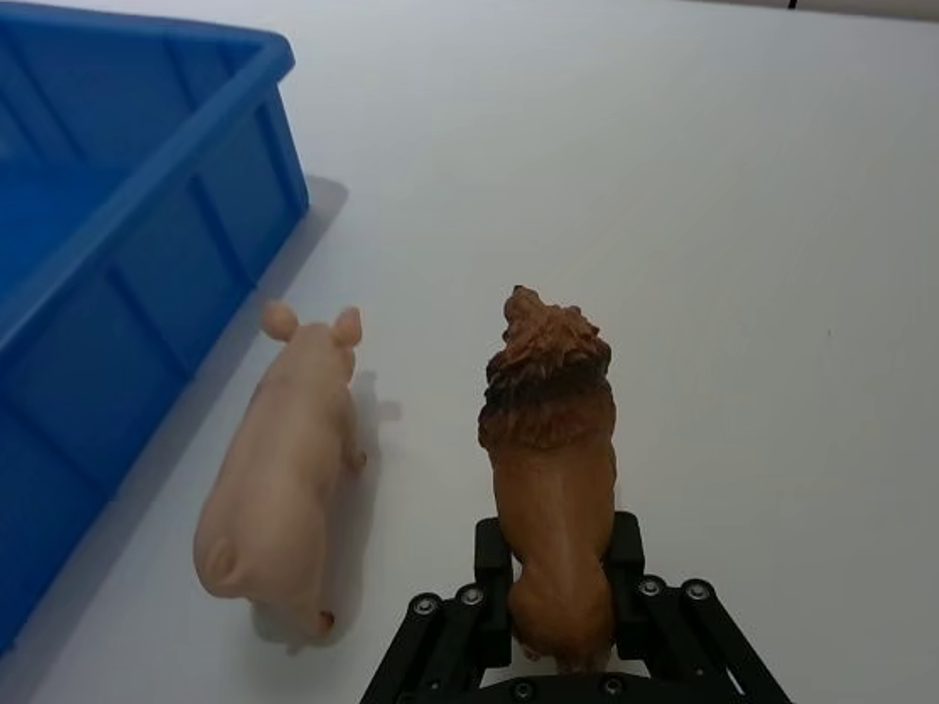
Of the pink doll at pixel (281, 485) and the box at pixel (169, 250), the one farther from the camera is the box.
Of the brown doll at pixel (544, 451) and the white table at pixel (845, 215), the one farther from the camera is the white table.
The vector from the brown doll at pixel (544, 451) to the white table at pixel (845, 215) has a length of twenty-two centimetres.
The real width of the brown doll at pixel (544, 451) is roughly three centimetres.
